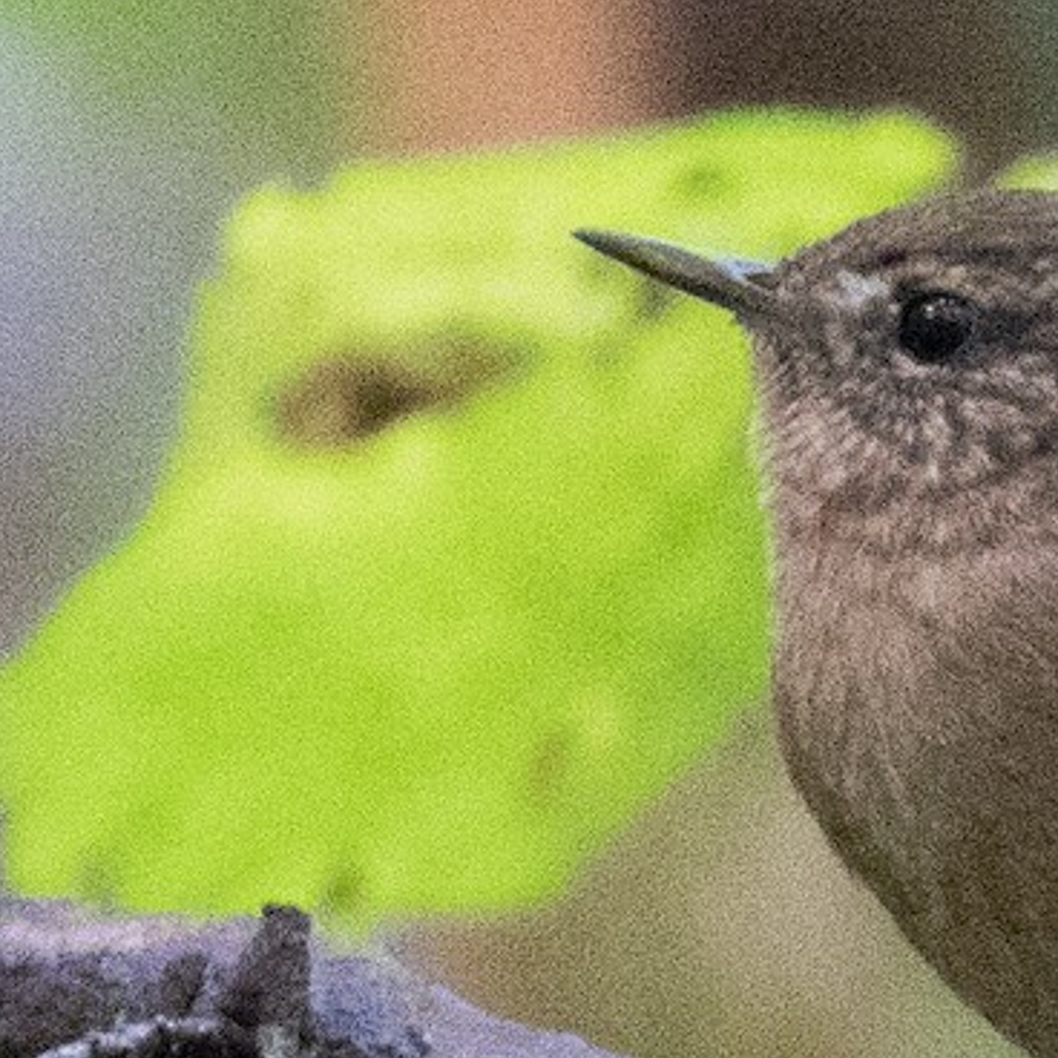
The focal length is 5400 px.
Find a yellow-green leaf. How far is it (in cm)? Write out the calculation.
Location: (429, 541)
Edges: (110, 901), (800, 119)
Span in the image = sqrt((800 - 110)^2 + (901 - 119)^2) = 1043 px
Physical span ≈ 6.0 cm
Distance = focal length * physical span / span in the image = 5400 * 6.0 / 1043 = 31.1 cm
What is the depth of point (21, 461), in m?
0.405
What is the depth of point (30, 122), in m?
0.403
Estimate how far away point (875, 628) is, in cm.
26.9
